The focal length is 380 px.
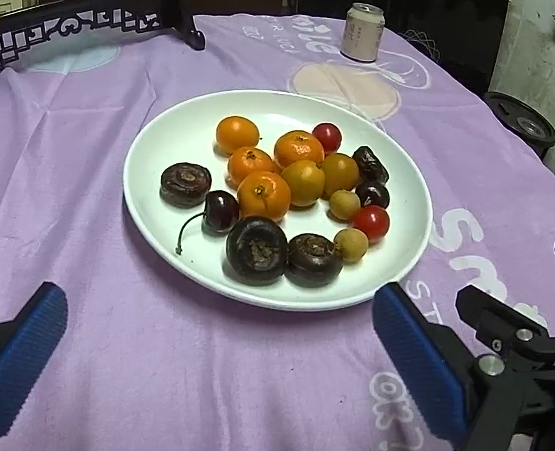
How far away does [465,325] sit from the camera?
0.265 meters

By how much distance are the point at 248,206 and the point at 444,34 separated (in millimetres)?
1414

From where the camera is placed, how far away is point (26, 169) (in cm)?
29.0

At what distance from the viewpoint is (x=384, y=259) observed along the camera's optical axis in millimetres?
286

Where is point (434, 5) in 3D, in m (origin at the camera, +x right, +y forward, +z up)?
(0.632, 1.181, 0.798)

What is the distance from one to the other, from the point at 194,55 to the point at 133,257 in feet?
1.232

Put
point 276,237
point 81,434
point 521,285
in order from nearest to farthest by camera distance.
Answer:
1. point 81,434
2. point 276,237
3. point 521,285

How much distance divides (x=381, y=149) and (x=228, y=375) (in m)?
0.256

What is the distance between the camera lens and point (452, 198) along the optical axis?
1.197 feet

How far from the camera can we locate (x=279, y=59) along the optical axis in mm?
535

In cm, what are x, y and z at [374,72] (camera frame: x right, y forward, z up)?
(15.8, 55.0, 23.3)

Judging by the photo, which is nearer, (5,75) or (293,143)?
(293,143)

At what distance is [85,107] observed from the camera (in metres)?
0.381

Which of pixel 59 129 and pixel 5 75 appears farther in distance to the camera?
pixel 5 75

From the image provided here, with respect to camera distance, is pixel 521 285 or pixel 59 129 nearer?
pixel 521 285

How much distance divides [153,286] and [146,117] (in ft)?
0.694

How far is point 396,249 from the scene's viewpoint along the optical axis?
0.290m

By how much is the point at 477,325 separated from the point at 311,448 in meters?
0.116

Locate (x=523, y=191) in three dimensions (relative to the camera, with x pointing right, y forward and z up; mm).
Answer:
(301, 389, 30)

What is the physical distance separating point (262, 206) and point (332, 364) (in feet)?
0.394

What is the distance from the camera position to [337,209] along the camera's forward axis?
303 mm

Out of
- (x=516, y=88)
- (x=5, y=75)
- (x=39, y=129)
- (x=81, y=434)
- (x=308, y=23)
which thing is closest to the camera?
(x=81, y=434)

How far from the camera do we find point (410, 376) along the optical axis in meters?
0.095
